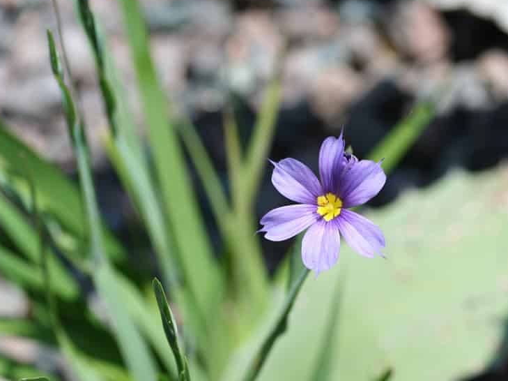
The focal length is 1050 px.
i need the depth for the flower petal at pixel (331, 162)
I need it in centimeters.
approx. 15.3 centimeters
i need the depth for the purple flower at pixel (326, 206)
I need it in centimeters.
approx. 15.6 centimeters
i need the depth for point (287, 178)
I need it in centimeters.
approx. 15.4 centimeters
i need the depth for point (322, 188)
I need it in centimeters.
approx. 15.6 centimeters
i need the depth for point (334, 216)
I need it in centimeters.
approx. 15.4 centimeters
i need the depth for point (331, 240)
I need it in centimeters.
approx. 15.1 centimeters
